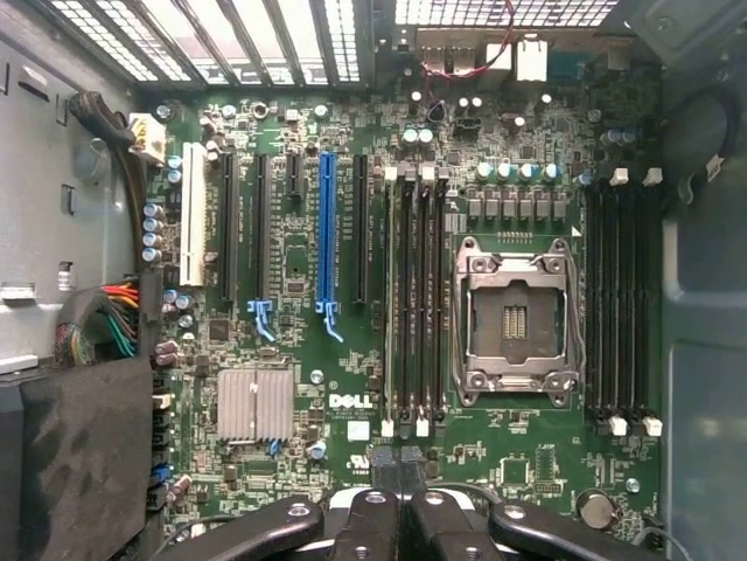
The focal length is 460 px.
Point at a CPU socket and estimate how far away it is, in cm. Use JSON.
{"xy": [515, 317], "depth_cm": 28.2}
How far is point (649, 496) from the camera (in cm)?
28.2
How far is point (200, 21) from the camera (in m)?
0.219
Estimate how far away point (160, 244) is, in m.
0.288
